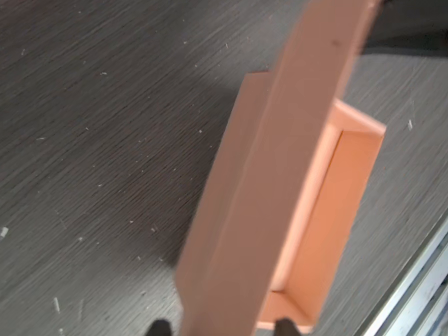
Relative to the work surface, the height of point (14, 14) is 0.0 cm.
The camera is 25.9 cm above the work surface.
